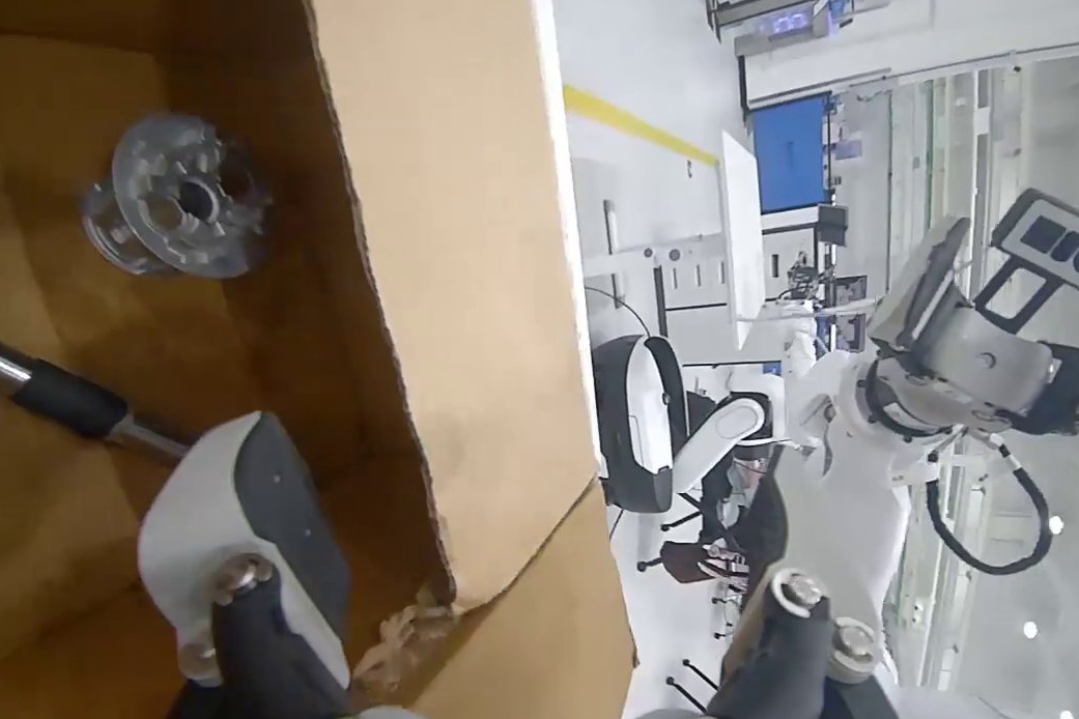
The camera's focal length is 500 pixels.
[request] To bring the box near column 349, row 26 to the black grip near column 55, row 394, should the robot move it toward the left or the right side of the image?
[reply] left
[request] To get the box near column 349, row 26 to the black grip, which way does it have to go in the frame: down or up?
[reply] down
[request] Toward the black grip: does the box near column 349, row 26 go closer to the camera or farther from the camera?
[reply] farther
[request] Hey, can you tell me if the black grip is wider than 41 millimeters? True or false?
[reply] false
